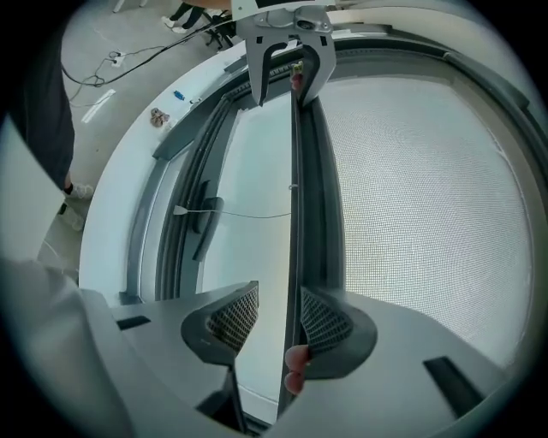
From the camera's point of view, which is nearer: the surface at [268, 204] or the surface at [254, 105]?
the surface at [268, 204]

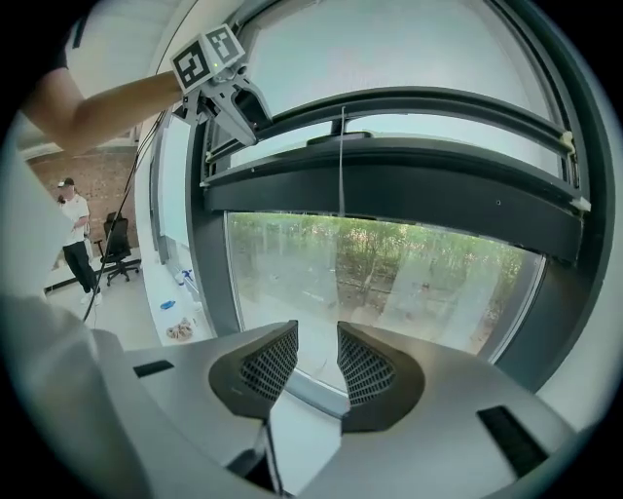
From the camera's point of view, which is nearer: the surface at [295, 379] or the surface at [356, 191]?
the surface at [356, 191]

